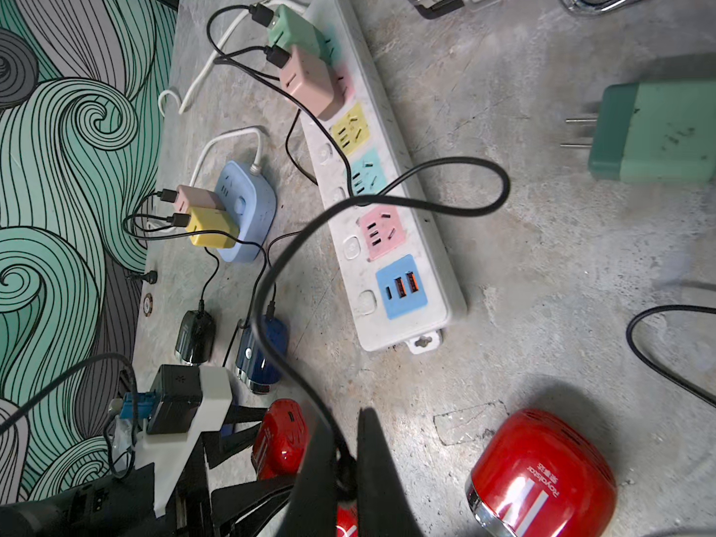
Q: If I tell you to grab whichever is farther right in the image, which do you take, the blue cube socket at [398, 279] or the green charger at [664, 122]?
A: the green charger
Q: If the blue cube socket and the yellow charger at [210, 219] swapped places, would the blue cube socket end up farther right in the picture?
A: no
Q: Which way could the green charger at [664, 122] slide in the image and risk hitting the yellow charger at [210, 219], left or right?
A: left
Q: In a re-render with exponential distance fog, which would show stronger contrast, the green charger at [664, 122] or the blue cube socket?
A: the green charger
Q: By the rule that equal-sized things look smaller with distance, which of two equal-sized objects at these positions would seem smallest, the yellow charger at [210, 219] or the blue cube socket?
A: the yellow charger
Q: Would it be correct to say the yellow charger at [210, 219] sits farther from the lens than the green charger at [664, 122]?
A: yes
